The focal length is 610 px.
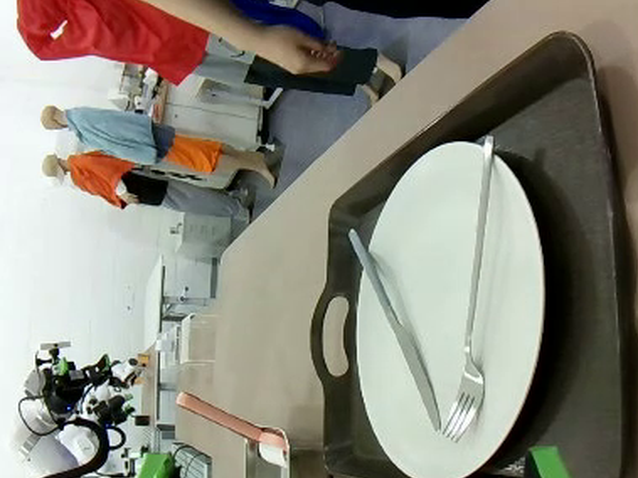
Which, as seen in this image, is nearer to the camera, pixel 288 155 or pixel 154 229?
pixel 288 155

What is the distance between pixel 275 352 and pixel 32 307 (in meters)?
4.000

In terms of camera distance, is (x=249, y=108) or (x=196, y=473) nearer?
(x=196, y=473)

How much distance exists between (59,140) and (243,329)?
4.077 m

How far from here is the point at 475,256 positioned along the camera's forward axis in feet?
1.358

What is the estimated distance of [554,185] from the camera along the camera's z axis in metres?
0.380

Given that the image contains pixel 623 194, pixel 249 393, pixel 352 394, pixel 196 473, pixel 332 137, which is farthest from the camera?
pixel 332 137

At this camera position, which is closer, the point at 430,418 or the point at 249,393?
the point at 430,418

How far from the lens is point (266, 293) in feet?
3.196

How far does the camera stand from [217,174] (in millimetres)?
4410

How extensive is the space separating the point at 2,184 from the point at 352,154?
4.331 metres

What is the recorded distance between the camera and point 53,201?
4.477 m

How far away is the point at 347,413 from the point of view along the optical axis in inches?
23.96

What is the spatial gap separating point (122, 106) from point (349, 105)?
2445 mm

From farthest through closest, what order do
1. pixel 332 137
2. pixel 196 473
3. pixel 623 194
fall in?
pixel 332 137 → pixel 196 473 → pixel 623 194

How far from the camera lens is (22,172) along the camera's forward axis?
436.0cm

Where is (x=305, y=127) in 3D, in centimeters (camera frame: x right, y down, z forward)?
(-8.8, -69.5, 374.7)

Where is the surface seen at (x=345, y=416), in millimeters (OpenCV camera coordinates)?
(27, 182, 608)

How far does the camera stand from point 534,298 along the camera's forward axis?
35.1 cm

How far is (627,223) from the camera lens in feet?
1.047

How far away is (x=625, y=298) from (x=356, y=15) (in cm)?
314.5

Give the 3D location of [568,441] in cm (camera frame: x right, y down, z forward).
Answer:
(14.9, 12.0, 33.0)

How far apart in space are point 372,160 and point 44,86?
4.616 metres
